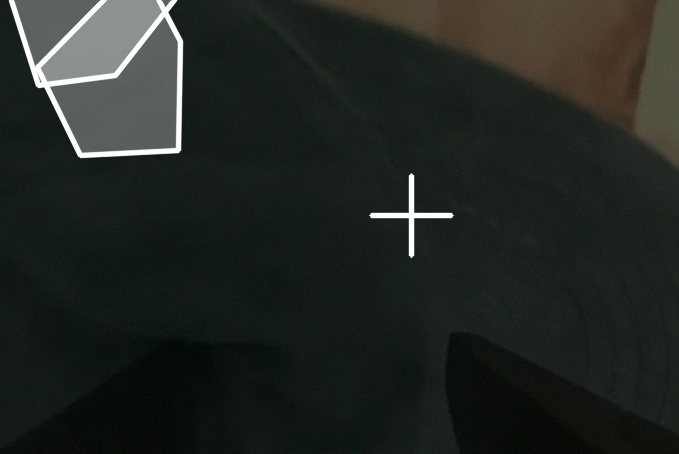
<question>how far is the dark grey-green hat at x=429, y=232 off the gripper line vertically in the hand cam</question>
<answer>1.2 centimeters up</answer>
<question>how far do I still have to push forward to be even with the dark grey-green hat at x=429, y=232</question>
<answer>3.5 centimeters</answer>
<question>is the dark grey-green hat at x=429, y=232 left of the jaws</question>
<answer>no</answer>
